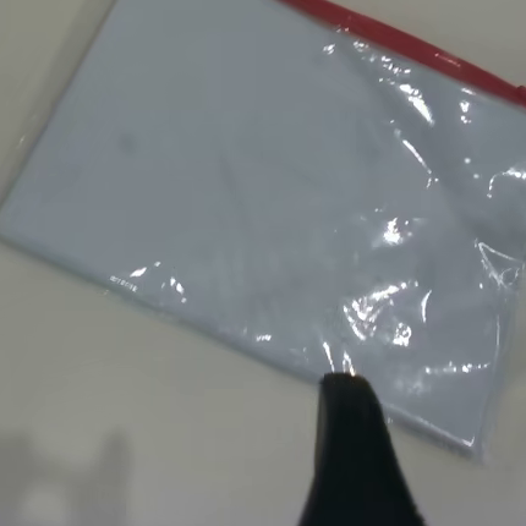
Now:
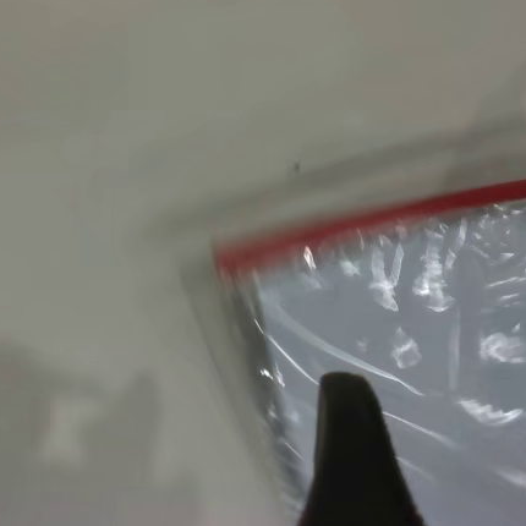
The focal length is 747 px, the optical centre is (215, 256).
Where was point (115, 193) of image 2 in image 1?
[102, 219]
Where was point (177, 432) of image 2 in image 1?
[150, 412]
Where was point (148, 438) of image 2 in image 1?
[125, 416]
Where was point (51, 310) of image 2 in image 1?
[48, 310]
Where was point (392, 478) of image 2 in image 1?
on the gripper
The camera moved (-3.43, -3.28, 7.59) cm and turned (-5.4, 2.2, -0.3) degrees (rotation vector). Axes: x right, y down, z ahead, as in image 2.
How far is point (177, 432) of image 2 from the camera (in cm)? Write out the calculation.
Same point in image 1: (150, 412)
Lens distortion: small
Corrected for the turn = (150, 412) rotated by (5.4, -2.2, 0.3) degrees = (122, 340)
Disparity in y = 340 − 432 = -92 px
Pixels from centre = 340 − 256 = 84 px
Depth = (focal length × move down − pixels from centre × move ahead) ÷ disparity = (747 × (-3.28) − 84 × 7.59) ÷ (-92) = (-2450.16 − 637.56) ÷ (-92) = -3087.72 ÷ (-92) = 33.6 cm
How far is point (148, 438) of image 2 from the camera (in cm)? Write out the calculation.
Same point in image 1: (125, 416)
Lens distortion: small
Corrected for the turn = (125, 416) rotated by (5.4, -2.2, 0.3) degrees = (97, 344)
Disparity in y = 344 − 438 = -94 px
Pixels from centre = 344 − 256 = 88 px
Depth = (focal length × move down − pixels from centre × move ahead) ÷ disparity = (747 × (-3.28) − 88 × 7.59) ÷ (-94) = (-2450.16 − 667.92) ÷ (-94) = -3118.08 ÷ (-94) = 33.2 cm
